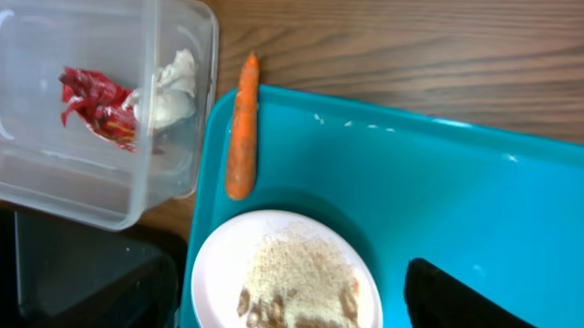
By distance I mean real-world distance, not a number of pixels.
### From the spot at pixel (344, 10), how far is the spot at pixel (7, 180)?
0.340 metres.

### Is the spot at pixel (517, 221) more distant from the camera than 0.16 metres? (Y/N)
Y.

### What is the true 3D distance from the spot at pixel (282, 19) to the spot at pixel (517, 221)?
0.262 metres.

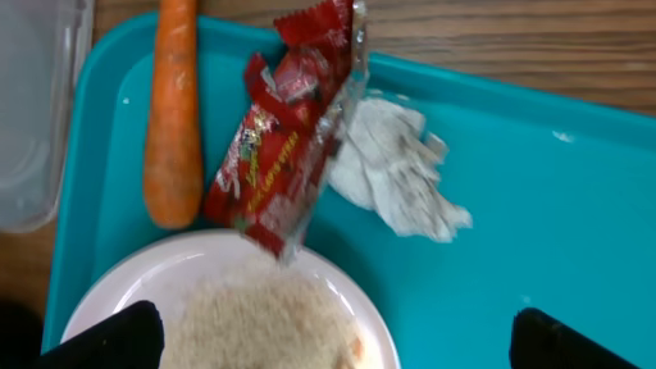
### From the spot at pixel (303, 290), how far is the spot at pixel (149, 283)?
0.084 metres.

### Is the spot at pixel (303, 290) more distant from the camera than 0.1 metres? (Y/N)
Y.

### What is the true 3D distance from the spot at pixel (54, 331) to the spot at pixel (36, 30)?
0.156 metres.

